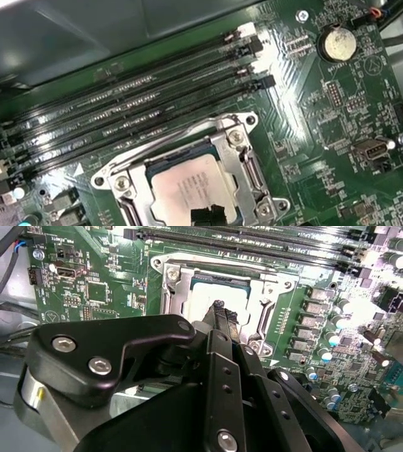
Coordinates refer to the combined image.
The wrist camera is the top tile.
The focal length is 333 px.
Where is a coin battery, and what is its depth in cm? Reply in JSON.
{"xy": [335, 41], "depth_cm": 19.5}
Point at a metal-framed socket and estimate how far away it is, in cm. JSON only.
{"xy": [117, 182], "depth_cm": 18.5}
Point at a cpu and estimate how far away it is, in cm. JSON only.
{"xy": [187, 181], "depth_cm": 18.6}
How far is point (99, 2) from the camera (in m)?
0.094
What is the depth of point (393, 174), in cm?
20.6
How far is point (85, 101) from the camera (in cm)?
18.6
